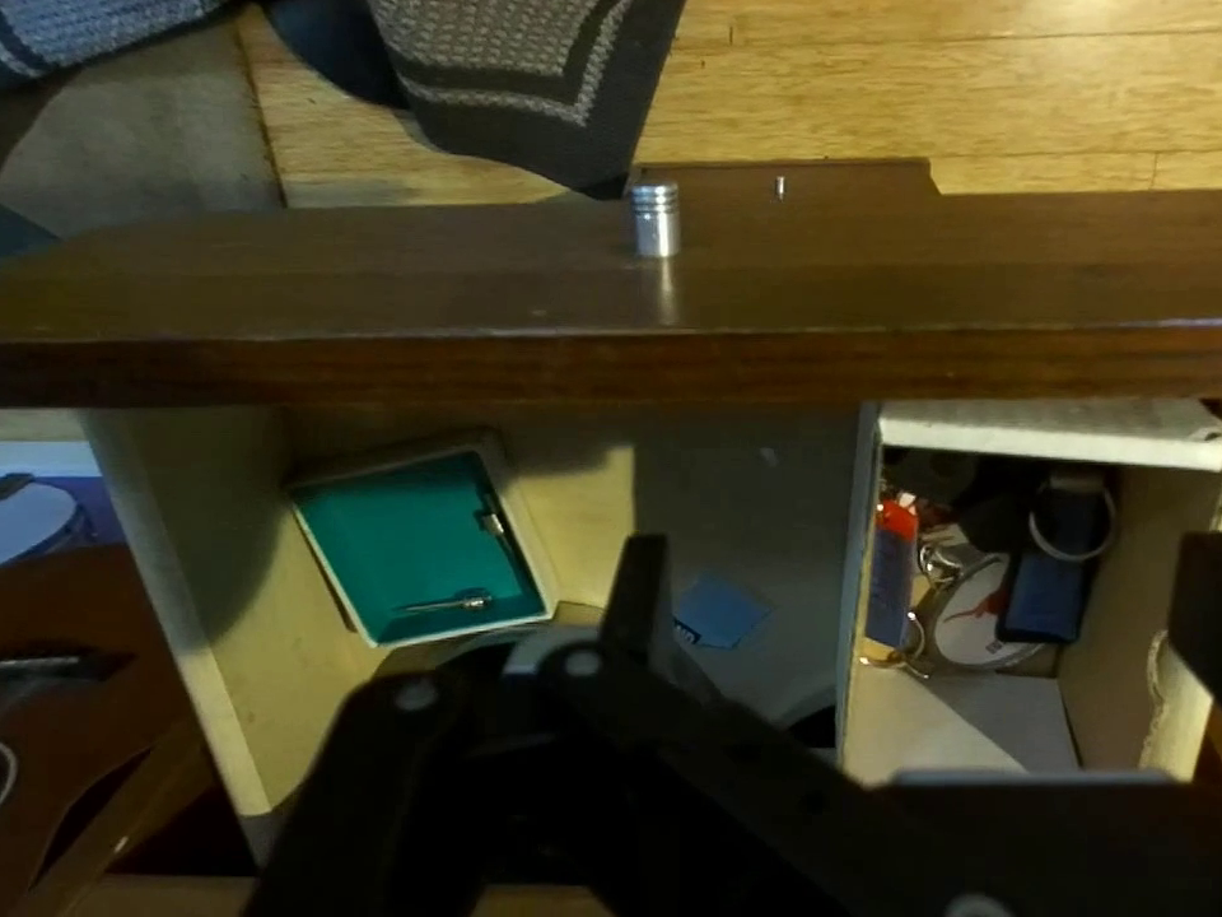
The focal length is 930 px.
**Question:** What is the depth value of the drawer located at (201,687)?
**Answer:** 28.2cm

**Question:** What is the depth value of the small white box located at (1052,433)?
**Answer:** 21.7cm

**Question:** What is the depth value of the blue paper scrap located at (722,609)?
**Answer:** 34.3cm

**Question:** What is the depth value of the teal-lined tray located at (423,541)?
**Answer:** 32.8cm

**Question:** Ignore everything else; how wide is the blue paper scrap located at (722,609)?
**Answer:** 2.9cm

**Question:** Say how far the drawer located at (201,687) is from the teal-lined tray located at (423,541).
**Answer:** 7.9cm

